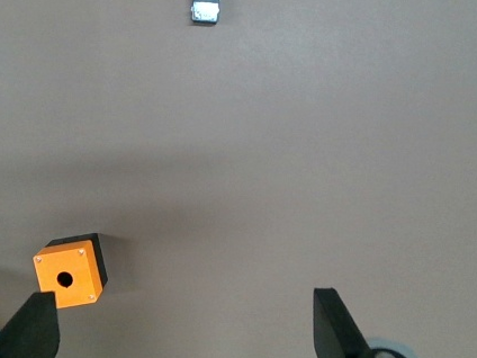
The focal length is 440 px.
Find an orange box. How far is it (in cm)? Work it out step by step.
Position in the image: (70, 263)
Edge pixels: (65, 239), (76, 306)
Apparent size = √((76 - 65)² + (306 - 239)²) = 68 px
Actual size ≈ 9.1 cm
Distance = focal length × actual size / apparent size = 440 × 9.1 / 68 = 58.9 cm
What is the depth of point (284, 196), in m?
0.629
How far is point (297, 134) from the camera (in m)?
0.617
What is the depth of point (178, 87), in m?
0.611
